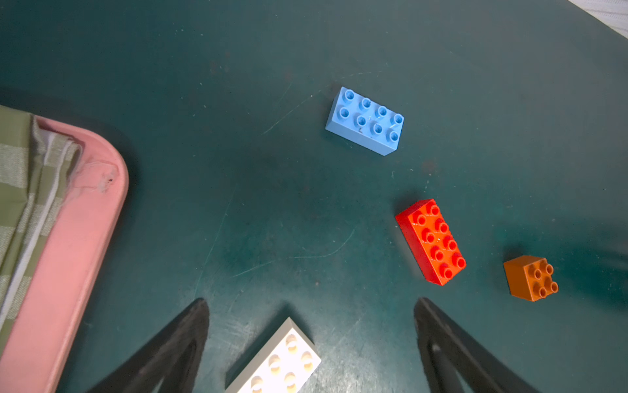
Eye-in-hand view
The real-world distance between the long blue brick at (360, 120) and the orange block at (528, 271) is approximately 0.21 meters.
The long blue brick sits 0.19 meters from the camera.
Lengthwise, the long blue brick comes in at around 0.06 meters.
